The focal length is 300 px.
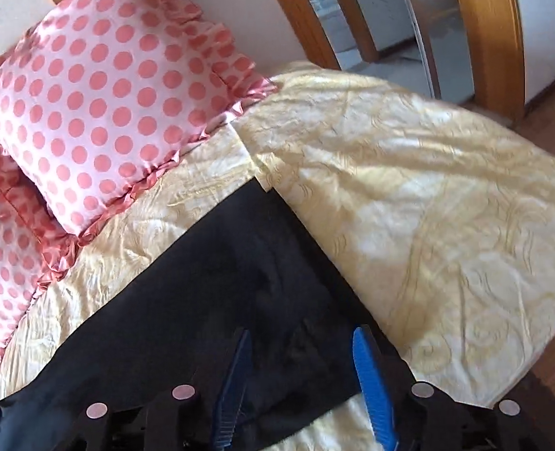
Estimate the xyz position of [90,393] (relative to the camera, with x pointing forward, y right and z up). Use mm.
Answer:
(214, -185, -153)

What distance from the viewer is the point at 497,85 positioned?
40.12 inches

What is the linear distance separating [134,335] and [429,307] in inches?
8.99

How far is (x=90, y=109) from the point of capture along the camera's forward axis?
13.79 inches

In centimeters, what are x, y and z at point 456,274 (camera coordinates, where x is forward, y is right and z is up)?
(14.2, 9.7, -2.5)

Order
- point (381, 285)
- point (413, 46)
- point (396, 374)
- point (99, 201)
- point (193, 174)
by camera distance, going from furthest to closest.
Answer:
point (413, 46) → point (99, 201) → point (193, 174) → point (381, 285) → point (396, 374)

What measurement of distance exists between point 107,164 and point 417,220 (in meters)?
0.418

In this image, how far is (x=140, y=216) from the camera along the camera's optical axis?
37.5cm

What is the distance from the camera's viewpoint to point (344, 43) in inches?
81.01

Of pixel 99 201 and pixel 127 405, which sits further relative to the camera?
pixel 99 201

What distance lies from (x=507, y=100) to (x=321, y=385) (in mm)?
1537

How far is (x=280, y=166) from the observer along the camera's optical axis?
0.276m

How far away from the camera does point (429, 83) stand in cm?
112.2

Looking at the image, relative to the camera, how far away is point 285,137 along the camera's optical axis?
0.306m

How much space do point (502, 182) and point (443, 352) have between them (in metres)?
0.122

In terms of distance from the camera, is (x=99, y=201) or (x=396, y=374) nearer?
(x=396, y=374)

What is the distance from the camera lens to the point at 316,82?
366mm

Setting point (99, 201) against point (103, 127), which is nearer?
point (103, 127)

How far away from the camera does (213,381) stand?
0.079 meters

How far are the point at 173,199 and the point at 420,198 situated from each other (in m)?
0.276

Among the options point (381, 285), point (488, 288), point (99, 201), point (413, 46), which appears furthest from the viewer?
point (413, 46)

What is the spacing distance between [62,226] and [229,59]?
417 millimetres

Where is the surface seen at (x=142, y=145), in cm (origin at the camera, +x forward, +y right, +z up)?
(39.8, -19.8, 11.9)
